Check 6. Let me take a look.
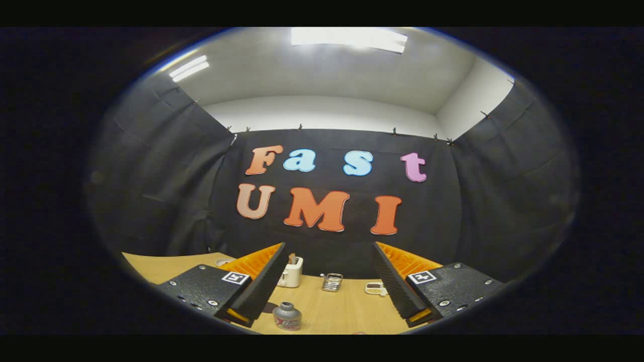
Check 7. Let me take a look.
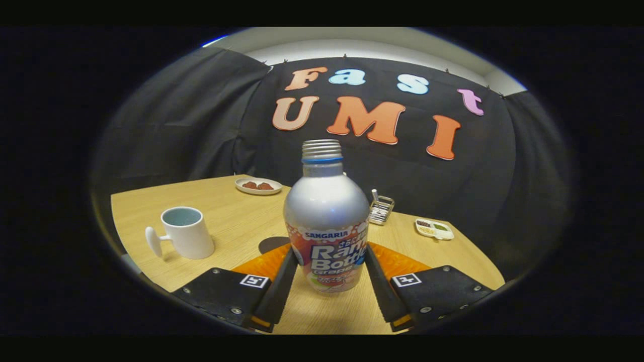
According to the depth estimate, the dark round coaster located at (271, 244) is 32.9 cm from the camera.
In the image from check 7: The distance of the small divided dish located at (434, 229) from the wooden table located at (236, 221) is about 70.2 cm.
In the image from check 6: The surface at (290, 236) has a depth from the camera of 97.0 cm.
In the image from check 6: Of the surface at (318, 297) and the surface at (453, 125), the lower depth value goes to the surface at (318, 297).
